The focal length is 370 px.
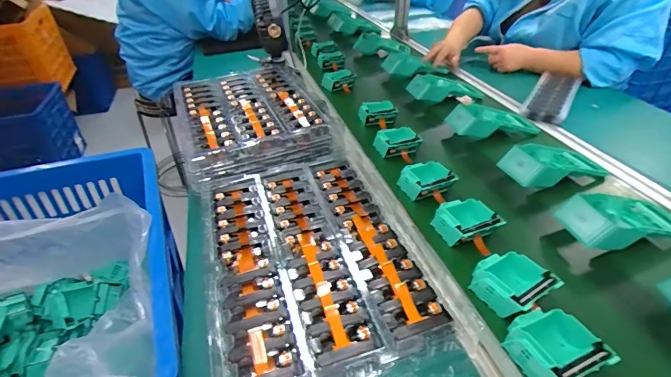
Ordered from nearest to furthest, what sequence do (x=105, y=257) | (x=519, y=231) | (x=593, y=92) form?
(x=519, y=231)
(x=105, y=257)
(x=593, y=92)

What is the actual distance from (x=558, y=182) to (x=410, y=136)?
27.7 centimetres

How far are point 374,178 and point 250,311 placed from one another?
305 mm

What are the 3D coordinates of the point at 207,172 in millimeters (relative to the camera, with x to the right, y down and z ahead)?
(-213, -26, 620)

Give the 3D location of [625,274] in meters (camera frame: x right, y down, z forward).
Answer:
(0.390, 0.115, 0.502)

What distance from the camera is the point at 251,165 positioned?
64.4cm

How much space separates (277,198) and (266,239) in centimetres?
8.7

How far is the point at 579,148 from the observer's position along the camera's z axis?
2.500 feet

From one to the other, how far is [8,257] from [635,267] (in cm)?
92.2

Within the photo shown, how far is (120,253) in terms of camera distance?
654mm

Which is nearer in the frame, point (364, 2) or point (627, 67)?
point (627, 67)

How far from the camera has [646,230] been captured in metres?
0.51

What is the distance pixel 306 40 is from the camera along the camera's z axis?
4.512 feet

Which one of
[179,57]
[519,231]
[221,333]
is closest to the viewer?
[221,333]

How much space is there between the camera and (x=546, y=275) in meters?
0.46

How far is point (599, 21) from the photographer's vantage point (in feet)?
3.38

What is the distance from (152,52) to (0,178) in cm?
90.6

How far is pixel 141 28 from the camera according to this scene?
130.1 centimetres

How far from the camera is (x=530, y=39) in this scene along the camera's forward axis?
1.14 metres

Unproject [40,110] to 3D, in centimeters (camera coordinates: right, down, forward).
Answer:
(-142.2, -37.8, 179.9)

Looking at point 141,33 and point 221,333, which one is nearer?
point 221,333

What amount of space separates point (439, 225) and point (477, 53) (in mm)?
820

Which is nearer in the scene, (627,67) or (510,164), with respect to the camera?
(510,164)
